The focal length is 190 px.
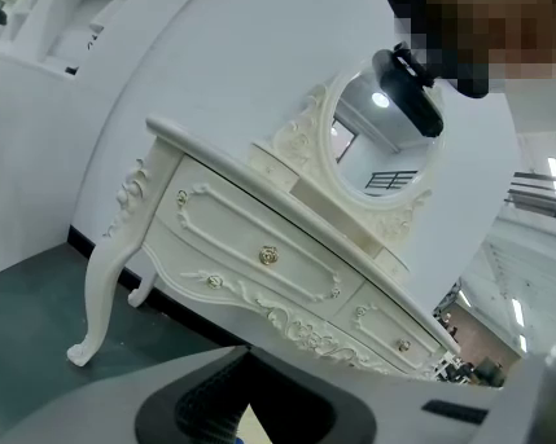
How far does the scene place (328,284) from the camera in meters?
0.352

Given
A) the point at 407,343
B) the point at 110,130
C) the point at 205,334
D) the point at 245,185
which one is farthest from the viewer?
the point at 205,334

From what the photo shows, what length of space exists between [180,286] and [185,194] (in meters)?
0.163

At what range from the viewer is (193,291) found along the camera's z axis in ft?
1.024

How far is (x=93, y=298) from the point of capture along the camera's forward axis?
298 millimetres

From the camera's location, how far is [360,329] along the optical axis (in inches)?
14.96

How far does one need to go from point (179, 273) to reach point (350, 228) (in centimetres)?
54.0

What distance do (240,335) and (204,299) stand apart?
67.3 centimetres

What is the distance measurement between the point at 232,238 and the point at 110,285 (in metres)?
0.305

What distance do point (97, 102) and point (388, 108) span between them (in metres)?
1.128

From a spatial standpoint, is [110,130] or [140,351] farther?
[110,130]

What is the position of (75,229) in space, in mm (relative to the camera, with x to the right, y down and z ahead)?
(-982, -2, 672)

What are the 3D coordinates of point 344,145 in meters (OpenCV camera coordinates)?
(0.254, -0.295, 0.742)

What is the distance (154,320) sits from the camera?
27.79 inches

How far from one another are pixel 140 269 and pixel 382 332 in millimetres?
939

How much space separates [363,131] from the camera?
73.8cm

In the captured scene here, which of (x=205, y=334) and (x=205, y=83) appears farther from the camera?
(x=205, y=334)

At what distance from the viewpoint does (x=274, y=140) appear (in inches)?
26.13

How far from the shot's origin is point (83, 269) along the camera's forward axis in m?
0.636

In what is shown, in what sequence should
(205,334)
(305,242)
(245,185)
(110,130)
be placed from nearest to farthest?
(245,185), (305,242), (110,130), (205,334)

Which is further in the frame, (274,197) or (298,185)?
(298,185)

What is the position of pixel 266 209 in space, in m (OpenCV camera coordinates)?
(-0.017, -0.020, 0.297)

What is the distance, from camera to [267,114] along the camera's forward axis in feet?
2.213
